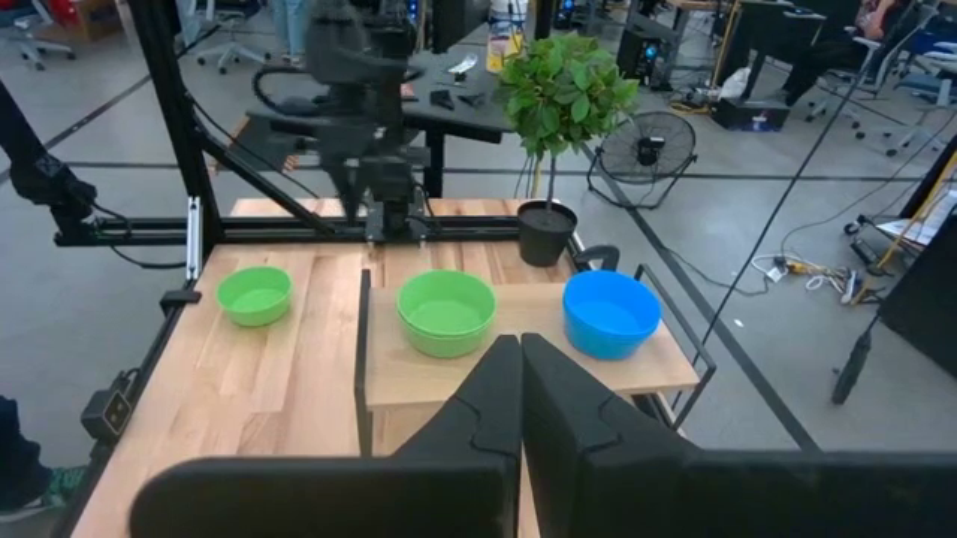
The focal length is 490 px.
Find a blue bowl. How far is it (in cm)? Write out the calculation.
Location: (609, 304)
Edges: (564, 315), (660, 315)
Span in the image = 660 - 564 = 96 px
Real span ≈ 11.4 cm
Depth = focal length * real span / span in the image = 490 * 11.4 / 96 = 58.2 cm
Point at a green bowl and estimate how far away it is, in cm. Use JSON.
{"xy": [254, 292], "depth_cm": 82.8}
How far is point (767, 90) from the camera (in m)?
4.462
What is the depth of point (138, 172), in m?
2.734
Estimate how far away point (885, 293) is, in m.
2.400
